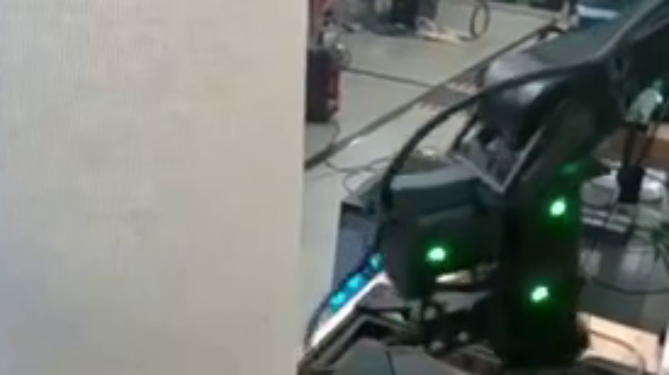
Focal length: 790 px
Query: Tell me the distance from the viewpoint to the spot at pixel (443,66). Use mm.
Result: 5284 mm
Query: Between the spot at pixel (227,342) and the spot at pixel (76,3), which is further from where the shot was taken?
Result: The spot at pixel (227,342)
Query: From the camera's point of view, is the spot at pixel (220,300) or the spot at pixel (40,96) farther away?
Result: The spot at pixel (220,300)
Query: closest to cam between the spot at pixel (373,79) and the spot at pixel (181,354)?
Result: The spot at pixel (181,354)
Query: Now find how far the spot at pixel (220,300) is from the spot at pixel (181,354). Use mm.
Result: 19 mm
